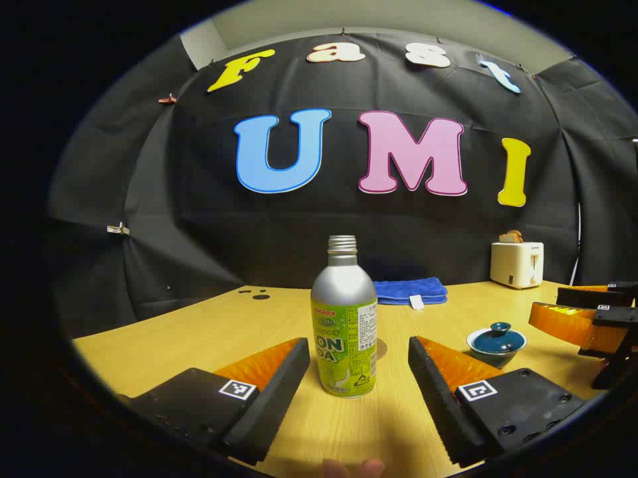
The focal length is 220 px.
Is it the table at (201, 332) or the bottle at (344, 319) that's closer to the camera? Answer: The bottle.
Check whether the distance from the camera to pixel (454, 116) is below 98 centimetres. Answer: Yep.
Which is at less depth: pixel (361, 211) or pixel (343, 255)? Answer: Pixel (343, 255).
